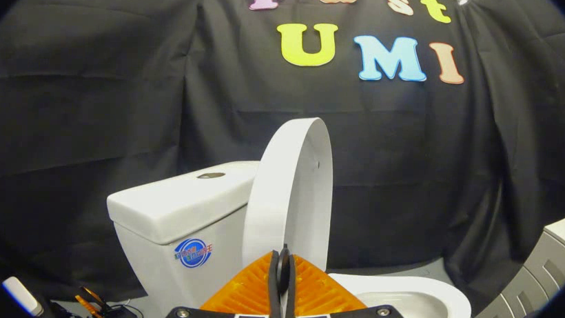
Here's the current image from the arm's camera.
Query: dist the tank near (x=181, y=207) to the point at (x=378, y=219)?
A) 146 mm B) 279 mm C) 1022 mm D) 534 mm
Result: C)
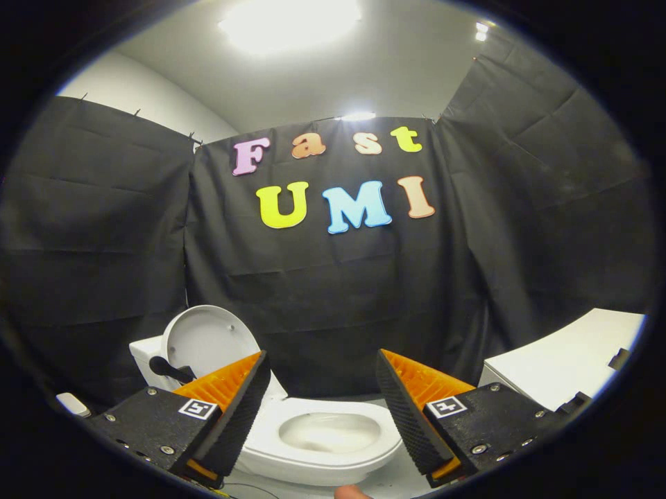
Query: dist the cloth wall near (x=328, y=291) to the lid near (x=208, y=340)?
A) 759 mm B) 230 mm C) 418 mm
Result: A)
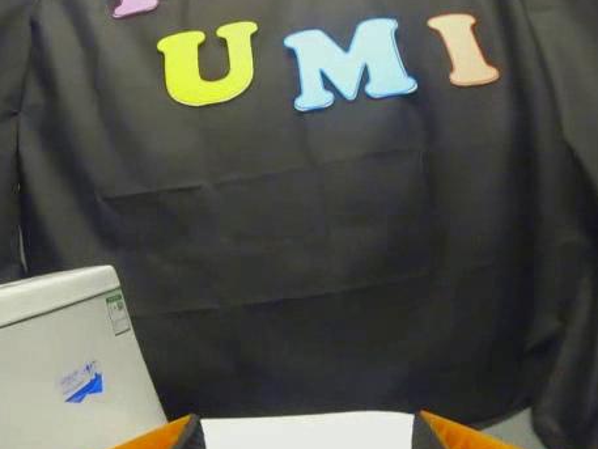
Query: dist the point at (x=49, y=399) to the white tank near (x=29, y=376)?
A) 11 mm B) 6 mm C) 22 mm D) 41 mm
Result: D)
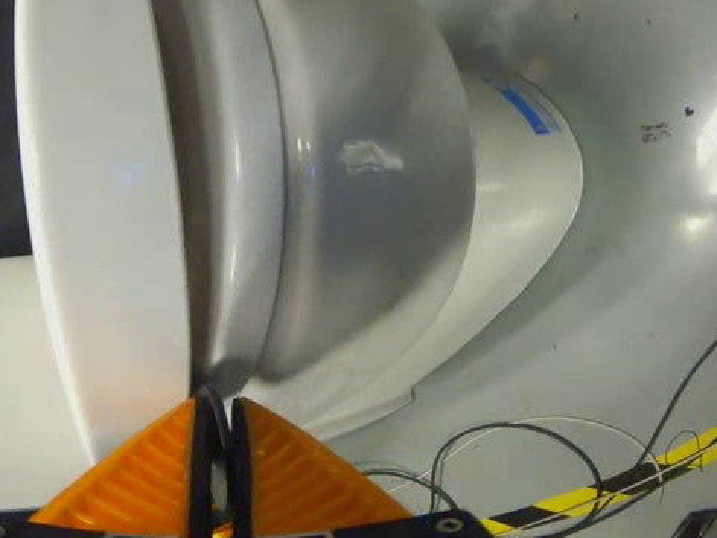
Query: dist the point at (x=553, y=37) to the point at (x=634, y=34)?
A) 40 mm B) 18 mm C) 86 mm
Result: C)
